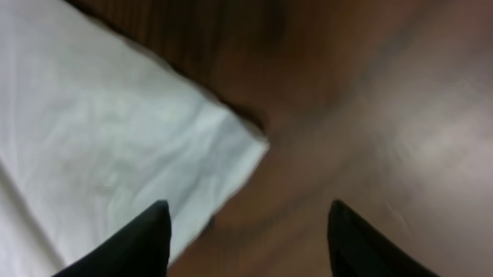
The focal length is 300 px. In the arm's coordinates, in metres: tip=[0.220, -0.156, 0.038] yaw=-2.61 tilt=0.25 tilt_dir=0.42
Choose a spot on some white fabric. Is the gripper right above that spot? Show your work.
White fabric: pixel (103, 138)
Where the gripper would land: (272, 158)
Error right in the image ≈ -0.090 m
Error up in the image ≈ -0.003 m
Image right, in the arm's axes = (cos(yaw), sin(yaw)) = (cos(-2.61), sin(-2.61)) = (-0.862, -0.507)
Image up, in the arm's axes = (-sin(yaw), cos(yaw)) = (0.507, -0.862)
Move = error right × image right + error up × image up = -0.090 × (-0.862, -0.507) + (-0.003) × (0.507, -0.862) = (0.076, 0.048) m
New position = tip + move = (0.220, -0.156) + (0.076, 0.048) = (0.296, -0.108) m
Length of the move = √(0.076² + 0.048²) = 0.090 m
Lined up (within 0.02 m)? 0.090 ≥ 0.02, so no
